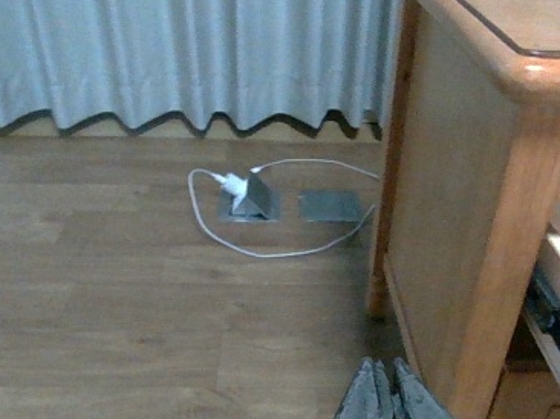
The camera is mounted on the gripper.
Query: Going by depth from the camera, is pixel <81, 35> the nearer one relative to pixel <439, 392>?
Result: No.
Query: Does the camera see pixel <326, 83> from a shorter distance than pixel <475, 52>?
Result: No.
Query: Measure pixel <205, 101> to pixel <46, 80>, straight line. Tell me briefly.
Result: Around 36cm.
Query: How far away does pixel <205, 101> sit from the point where this was shot? Tell me briefly.
Result: The camera is 152cm from pixel <205, 101>.
Query: Say the depth of pixel <46, 80>. Tell me briefly.
Result: Approximately 145cm.
